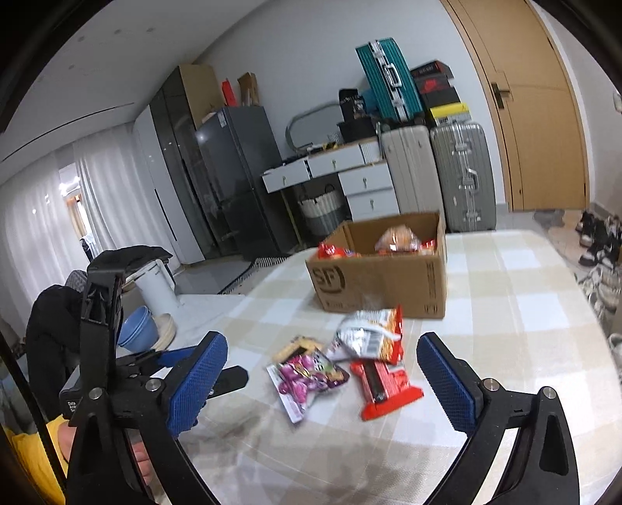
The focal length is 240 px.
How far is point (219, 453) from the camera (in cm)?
22.4
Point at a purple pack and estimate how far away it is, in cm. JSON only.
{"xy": [307, 377], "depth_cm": 25.9}
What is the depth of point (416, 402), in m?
0.228
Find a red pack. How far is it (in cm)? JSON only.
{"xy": [385, 385], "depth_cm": 23.9}
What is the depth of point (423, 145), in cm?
142.9
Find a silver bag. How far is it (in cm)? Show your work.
Location: (369, 334)
Opposite edges: (334, 335), (402, 336)
Size in the image = sqrt((402 - 334)**2 + (336 - 335)**2) = 68 px
Physical size ~ 9.0 cm
Depth = focal length * physical size / size in the image = 240 * 9.0 / 68 = 31.8 cm
